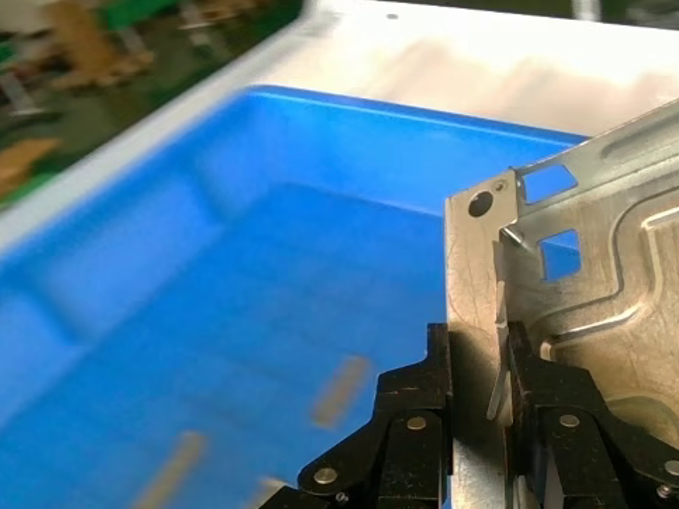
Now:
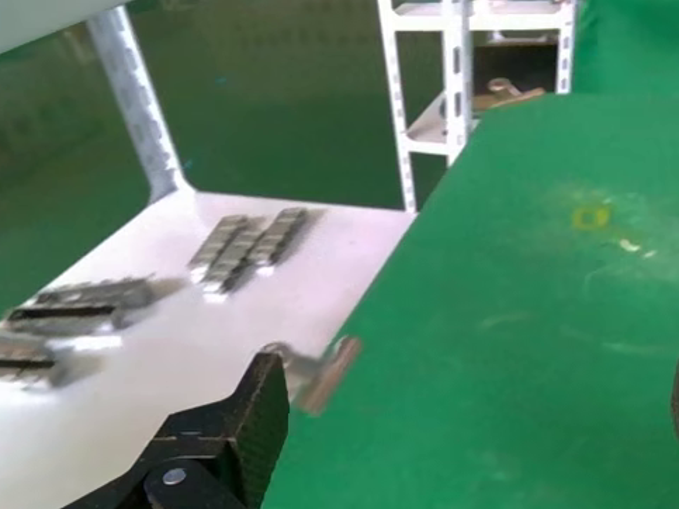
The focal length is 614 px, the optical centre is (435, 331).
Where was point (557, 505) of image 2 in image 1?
out of view
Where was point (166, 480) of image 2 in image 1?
on the gripper
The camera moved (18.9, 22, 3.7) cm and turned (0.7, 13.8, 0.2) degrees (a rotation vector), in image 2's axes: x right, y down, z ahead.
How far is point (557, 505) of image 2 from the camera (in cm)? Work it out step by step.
Same point in image 1: out of view, so can't triangulate
Estimated depth ≈ 34.2 cm
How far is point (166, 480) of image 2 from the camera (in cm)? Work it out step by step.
Same point in image 1: it moves with the camera, so can't triangulate
Estimated depth ≈ 10.6 cm
